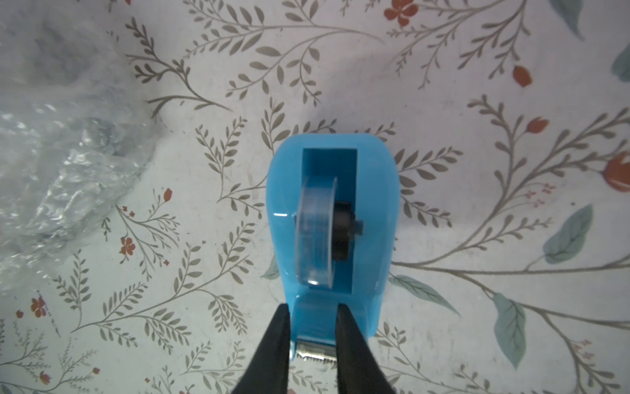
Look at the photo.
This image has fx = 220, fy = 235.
Query: Can the hand, opened 2.6 centimeters, get around the blue tape dispenser @ (333, 189)? True or false?
Result: False
Query: Can you estimate how long the blue tape dispenser @ (333, 189) is?
Result: 9.0 centimeters
Query: Work out how far the blue tape dispenser @ (333, 189) is from the camera's viewpoint.
Result: 8.3 centimeters
Query: How much distance separates the camera from the bubble wrap @ (79, 134)?
Result: 10.2 centimeters
